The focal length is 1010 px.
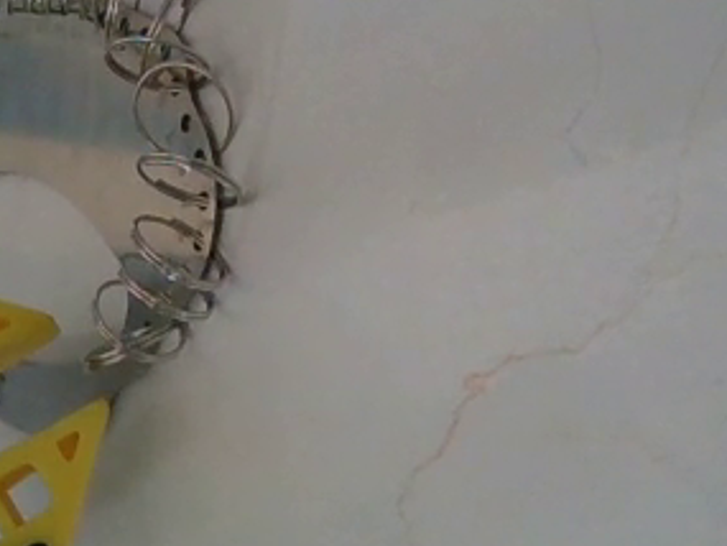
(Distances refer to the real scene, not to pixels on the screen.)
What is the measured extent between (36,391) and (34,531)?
79mm

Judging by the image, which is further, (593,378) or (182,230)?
(182,230)

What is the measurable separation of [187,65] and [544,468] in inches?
4.83

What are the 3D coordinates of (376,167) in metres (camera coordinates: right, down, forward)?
(0.002, -0.019, 0.189)

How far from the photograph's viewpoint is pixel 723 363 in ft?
0.465

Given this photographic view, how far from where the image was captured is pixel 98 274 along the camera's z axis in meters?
0.253

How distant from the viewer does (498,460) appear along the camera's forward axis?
167mm

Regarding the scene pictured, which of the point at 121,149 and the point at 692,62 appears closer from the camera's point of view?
the point at 692,62

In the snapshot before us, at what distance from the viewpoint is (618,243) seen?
0.154m

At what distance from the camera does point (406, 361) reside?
0.182 meters

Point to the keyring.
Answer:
(49, 82)

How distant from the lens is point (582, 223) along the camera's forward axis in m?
0.158

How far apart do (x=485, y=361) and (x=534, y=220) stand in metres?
0.025

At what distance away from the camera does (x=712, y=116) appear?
145mm

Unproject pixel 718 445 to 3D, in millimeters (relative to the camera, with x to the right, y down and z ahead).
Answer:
(50, 24, 142)

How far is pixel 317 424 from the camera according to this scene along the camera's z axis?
0.648 ft

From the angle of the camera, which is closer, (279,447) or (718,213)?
(718,213)

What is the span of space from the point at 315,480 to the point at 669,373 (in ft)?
0.259
